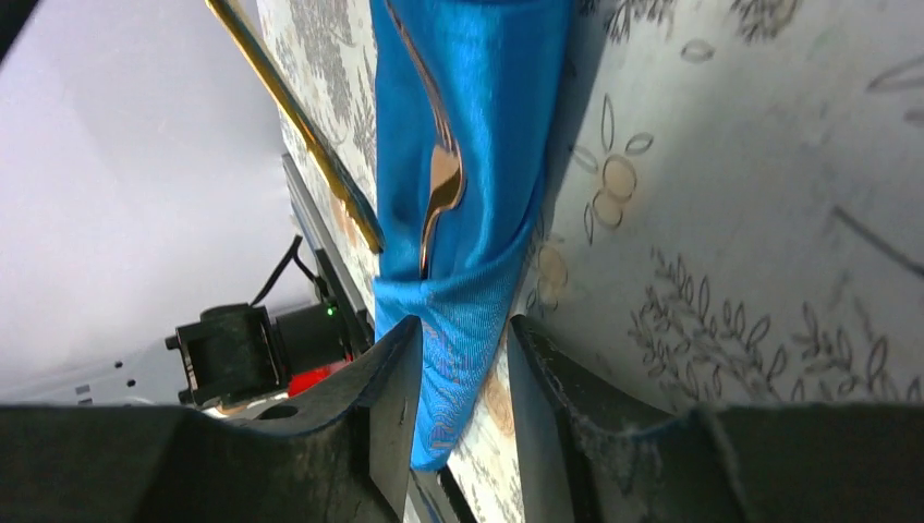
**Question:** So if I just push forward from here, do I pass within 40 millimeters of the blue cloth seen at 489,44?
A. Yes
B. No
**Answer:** B

